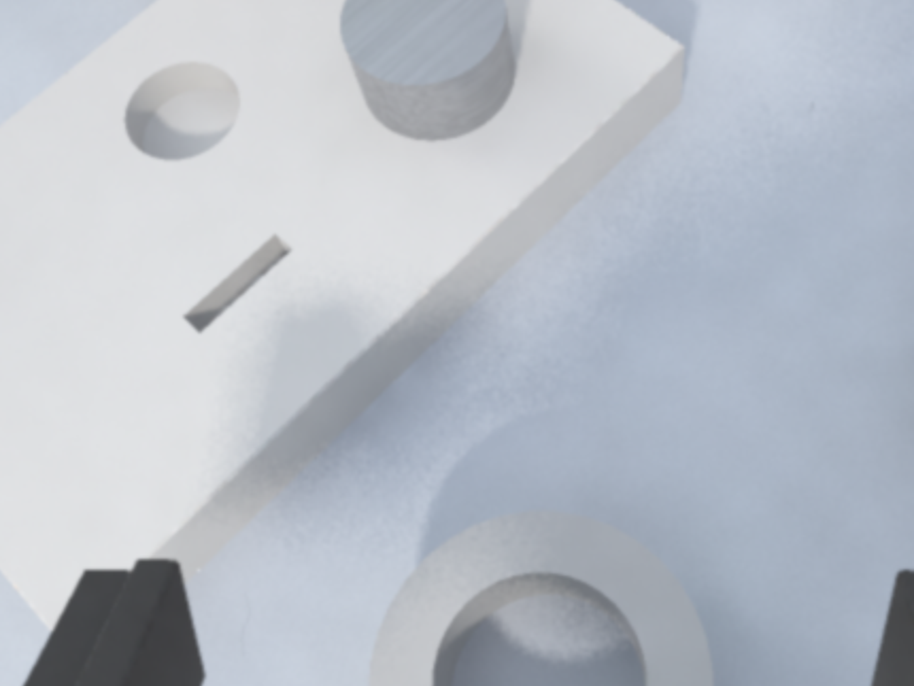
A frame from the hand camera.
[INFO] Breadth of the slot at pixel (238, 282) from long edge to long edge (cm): 0.5
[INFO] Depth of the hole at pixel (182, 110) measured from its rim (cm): 0.8
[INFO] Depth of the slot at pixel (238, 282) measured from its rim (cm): 0.7
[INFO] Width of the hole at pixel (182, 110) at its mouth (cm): 2.3
